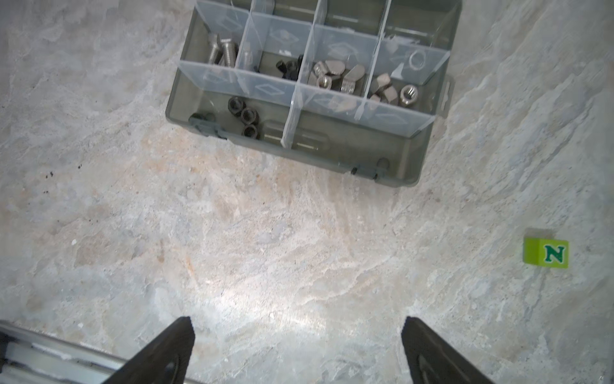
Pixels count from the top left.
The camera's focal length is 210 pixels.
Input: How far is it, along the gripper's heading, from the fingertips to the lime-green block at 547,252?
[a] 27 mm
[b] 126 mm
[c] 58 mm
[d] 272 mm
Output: [b] 126 mm
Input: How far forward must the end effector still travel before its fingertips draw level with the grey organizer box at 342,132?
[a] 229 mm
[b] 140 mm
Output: [a] 229 mm
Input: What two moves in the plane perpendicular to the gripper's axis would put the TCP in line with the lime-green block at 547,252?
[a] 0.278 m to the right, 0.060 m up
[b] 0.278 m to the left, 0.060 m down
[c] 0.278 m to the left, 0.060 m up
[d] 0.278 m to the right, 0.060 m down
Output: [d] 0.278 m to the right, 0.060 m down
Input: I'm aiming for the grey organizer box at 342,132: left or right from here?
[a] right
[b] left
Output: [a] right
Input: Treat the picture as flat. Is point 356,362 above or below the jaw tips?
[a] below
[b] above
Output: [a] below
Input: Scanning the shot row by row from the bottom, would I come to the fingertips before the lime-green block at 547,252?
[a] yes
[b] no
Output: [a] yes
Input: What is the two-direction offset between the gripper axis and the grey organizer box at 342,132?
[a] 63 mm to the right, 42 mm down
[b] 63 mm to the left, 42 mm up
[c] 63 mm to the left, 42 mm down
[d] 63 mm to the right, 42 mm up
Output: [d] 63 mm to the right, 42 mm up
